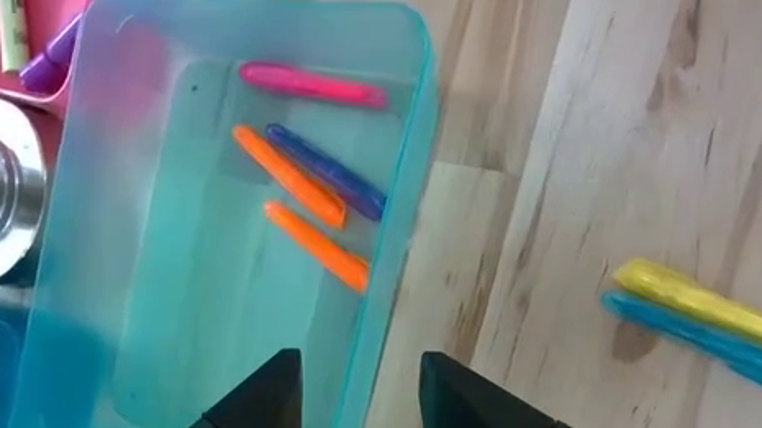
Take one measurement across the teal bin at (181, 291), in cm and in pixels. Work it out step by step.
Real size ≈ 18.9 cm
Opposite edges: (47, 236), (394, 297)
Size in the image = √((394 - 47)² + (297 - 236)²) = 352 px
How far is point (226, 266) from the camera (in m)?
0.315
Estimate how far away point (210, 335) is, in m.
0.319
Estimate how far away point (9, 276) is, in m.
0.346
